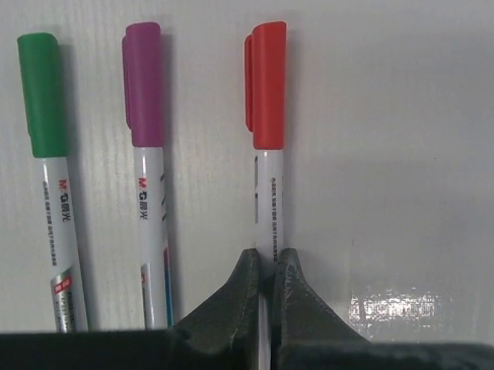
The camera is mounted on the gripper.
(1) Pushing the magenta cap at 141,41 rightward: does that bring it nearer the image centre? Format: JSON
Solution: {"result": "yes"}
(2) In a photo editor, should I drag the magenta cap at 141,41 right or left to bring it horizontally closer to the red cap at 265,46? Format: JSON
Solution: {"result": "right"}
